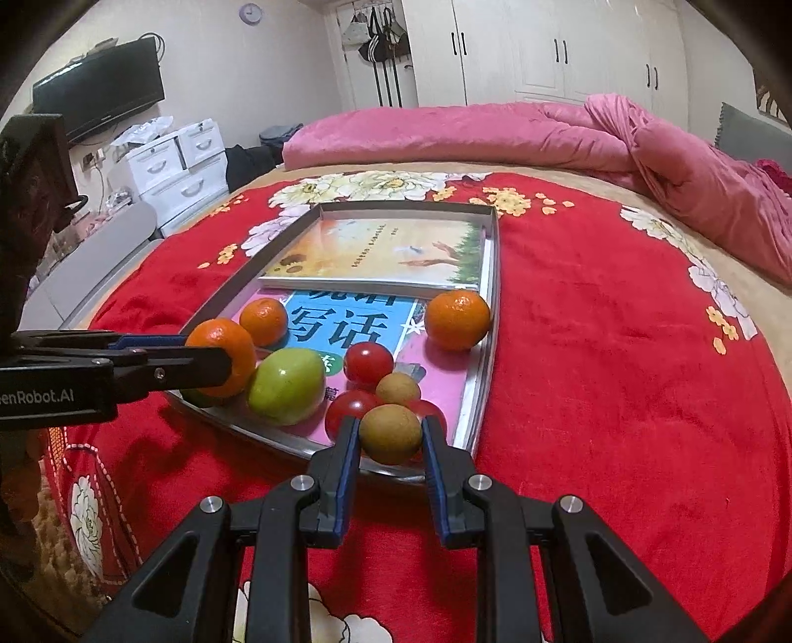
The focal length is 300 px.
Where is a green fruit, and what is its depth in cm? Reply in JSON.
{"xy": [287, 386], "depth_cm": 15.0}
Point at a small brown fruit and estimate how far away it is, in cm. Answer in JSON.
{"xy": [390, 433], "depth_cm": 10.7}
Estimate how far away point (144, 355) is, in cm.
8.7
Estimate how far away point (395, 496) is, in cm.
13.4
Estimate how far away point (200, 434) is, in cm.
17.4
